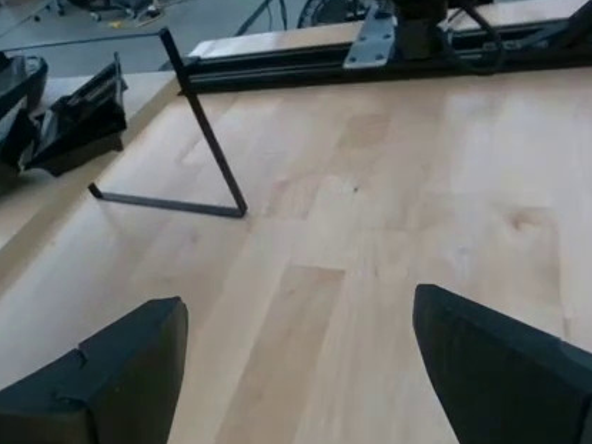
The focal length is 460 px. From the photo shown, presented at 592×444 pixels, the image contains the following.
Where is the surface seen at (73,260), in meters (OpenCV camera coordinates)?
(-0.223, 0.039, 0.442)

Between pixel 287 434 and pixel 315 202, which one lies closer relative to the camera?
pixel 287 434

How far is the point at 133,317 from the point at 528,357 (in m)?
0.067

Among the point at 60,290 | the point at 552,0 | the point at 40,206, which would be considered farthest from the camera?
the point at 552,0

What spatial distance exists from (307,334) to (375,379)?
0.184 feet

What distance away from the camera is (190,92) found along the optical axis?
35.0 centimetres

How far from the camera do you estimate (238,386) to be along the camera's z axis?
1.000 ft

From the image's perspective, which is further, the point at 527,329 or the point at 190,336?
the point at 190,336

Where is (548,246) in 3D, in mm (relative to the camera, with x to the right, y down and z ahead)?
(173, 17, 334)

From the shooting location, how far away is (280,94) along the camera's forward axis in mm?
589

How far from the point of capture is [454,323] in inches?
3.55

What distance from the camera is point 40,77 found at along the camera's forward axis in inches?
13.10

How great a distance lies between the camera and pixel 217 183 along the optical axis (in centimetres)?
47.8

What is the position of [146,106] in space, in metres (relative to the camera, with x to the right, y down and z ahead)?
(-0.103, -0.079, 0.309)

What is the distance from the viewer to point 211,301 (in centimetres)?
36.3

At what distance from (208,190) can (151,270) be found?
0.109 metres

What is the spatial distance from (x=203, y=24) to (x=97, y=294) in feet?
10.833

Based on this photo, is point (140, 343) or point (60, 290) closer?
point (140, 343)

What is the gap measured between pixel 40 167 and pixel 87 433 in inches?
9.26

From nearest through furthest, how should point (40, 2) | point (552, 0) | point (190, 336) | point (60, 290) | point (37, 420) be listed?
point (37, 420)
point (190, 336)
point (60, 290)
point (552, 0)
point (40, 2)

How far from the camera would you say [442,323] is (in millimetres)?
95

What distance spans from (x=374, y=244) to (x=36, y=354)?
0.291 meters

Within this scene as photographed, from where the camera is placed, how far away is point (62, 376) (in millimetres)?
63
